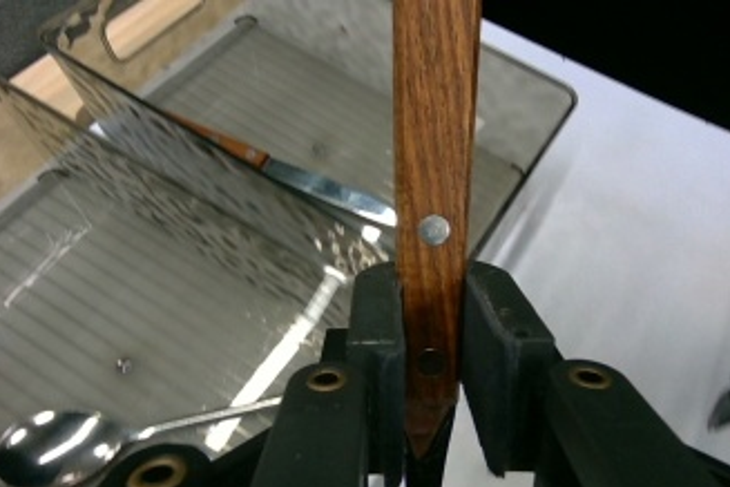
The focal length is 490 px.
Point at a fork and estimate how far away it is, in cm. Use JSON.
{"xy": [431, 168], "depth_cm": 7.8}
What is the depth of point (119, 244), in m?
0.290
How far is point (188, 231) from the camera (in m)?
0.271
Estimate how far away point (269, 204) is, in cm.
25.2
